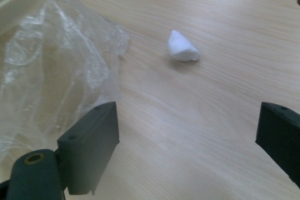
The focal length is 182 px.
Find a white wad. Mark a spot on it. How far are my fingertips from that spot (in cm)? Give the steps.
Where the fingertips would meet: at (185, 110), depth ≈ 11.2 cm
White wad: at (182, 47), depth ≈ 22.4 cm
Forward = object depth - fingertip depth = 22.4 - 11.2 = 11.2 cm
Right of the fingertips ≈ 0.5 cm
Down from the fingertips ≈ -7.2 cm
Distance = √(forward² + right² + down²) = √(11.2² + 0.5² + (-7.2)²) = 13.3 cm
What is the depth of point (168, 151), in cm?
18.5
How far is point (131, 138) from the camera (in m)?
0.198
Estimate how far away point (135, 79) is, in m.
0.244
